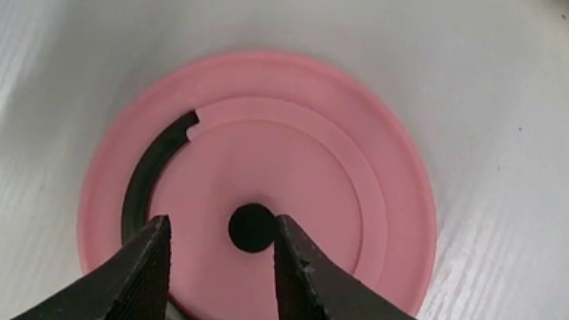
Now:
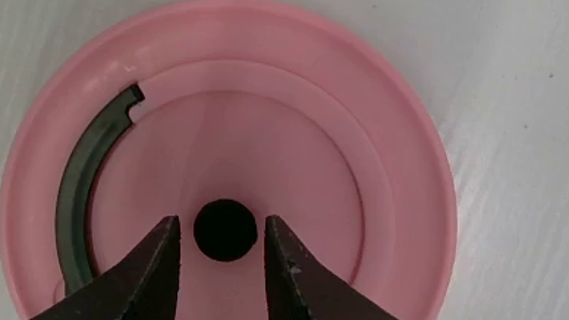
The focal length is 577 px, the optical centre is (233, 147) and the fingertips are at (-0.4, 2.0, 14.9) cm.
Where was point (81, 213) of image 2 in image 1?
[143, 205]
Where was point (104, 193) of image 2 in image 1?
[162, 191]
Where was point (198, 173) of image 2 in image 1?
[235, 182]
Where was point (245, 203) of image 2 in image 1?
[270, 208]
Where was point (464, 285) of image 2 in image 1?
[443, 291]
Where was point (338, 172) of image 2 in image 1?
[344, 190]
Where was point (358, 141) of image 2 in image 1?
[361, 167]
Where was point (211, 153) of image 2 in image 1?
[247, 167]
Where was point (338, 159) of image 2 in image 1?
[344, 179]
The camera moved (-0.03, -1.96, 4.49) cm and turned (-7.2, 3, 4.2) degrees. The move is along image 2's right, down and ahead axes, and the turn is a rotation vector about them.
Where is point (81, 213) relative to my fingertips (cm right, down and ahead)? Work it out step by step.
Match in image 1: (143, 205)
Lens distortion: small
Without the rotation = (143, 205) rotated by (7.2, -3, -4.2) degrees = (114, 140)
Disparity in y = 140 - 213 = -73 px
Pixels from centre = 140 - 147 = -7 px
Depth = (focal length · move down - pixels from centre · move ahead) / disparity = (577 · (-1.96) - (-7) · 4.49) / (-73) = (-1130.92 - (-31.43)) / (-73) = -1099.49 / (-73) = 15.1 cm
Right of the camera = (x - centre x) · depth / focal length = (81 - 233) · 15.1 / 577 = -4.0 cm
Down from the camera = (y - centre y) · depth / focal length = (213 - 147) · 15.1 / 577 = 1.7 cm
Offset = (right, down, depth) - fingertips = (-4.0, 1.7, 15.1) - (-0.4, 2.0, 14.9) = (-3.6, -0.3, 0.2) cm
Between the fingers? maybe
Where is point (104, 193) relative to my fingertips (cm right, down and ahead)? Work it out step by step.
Match in image 1: (162, 191)
Lens distortion: small
Without the rotation = (162, 191) rotated by (7.2, -3, -4.2) degrees = (132, 125)
Disparity in y = 125 - 193 = -68 px
Pixels from centre = 125 - 147 = -22 px
Depth = (focal length · move down - pixels from centre · move ahead) / disparity = (577 · (-1.96) - (-22) · 4.49) / (-68) = (-1130.92 - (-98.78)) / (-68) = -1032.14 / (-68) = 15.2 cm
Right of the camera = (x - centre x) · depth / focal length = (104 - 233) · 15.2 / 577 = -3.4 cm
Down from the camera = (y - centre y) · depth / focal length = (193 - 147) · 15.2 / 577 = 1.2 cm
Offset = (right, down, depth) - fingertips = (-3.4, 1.2, 15.2) - (-0.4, 2.0, 14.9) = (-3.0, -0.8, 0.3) cm
Between the fingers? maybe
